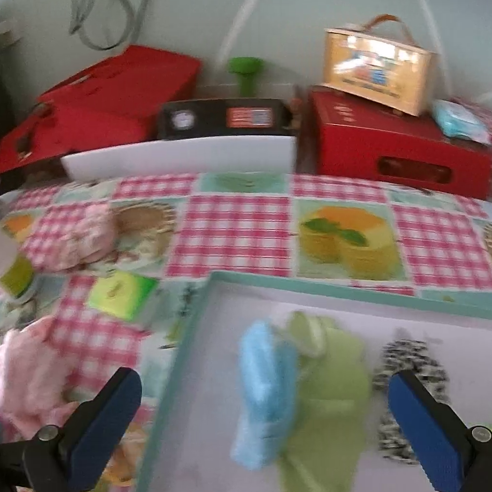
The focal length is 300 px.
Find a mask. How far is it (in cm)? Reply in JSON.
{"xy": [264, 406], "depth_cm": 14.6}
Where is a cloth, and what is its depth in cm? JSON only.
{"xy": [324, 430], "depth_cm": 17.9}
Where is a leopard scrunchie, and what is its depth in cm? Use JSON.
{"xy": [406, 353], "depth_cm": 19.4}
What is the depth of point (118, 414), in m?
0.083
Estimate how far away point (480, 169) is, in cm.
39.5
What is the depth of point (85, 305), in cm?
26.4
